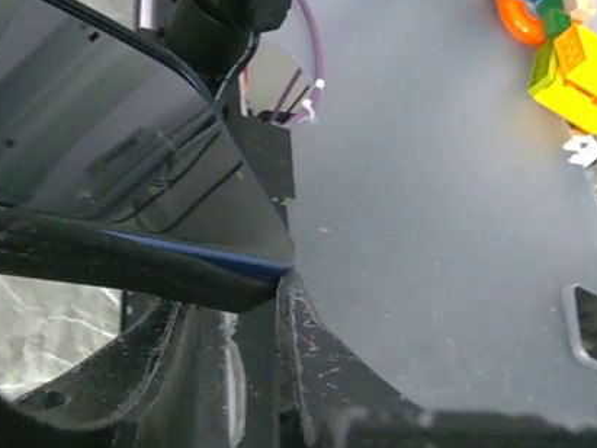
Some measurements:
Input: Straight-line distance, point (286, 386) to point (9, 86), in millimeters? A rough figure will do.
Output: 71
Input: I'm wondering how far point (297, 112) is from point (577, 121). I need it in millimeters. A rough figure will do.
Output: 394
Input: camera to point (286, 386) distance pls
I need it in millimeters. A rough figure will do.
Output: 84
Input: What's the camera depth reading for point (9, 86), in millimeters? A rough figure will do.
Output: 107
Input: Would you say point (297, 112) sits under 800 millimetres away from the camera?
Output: yes
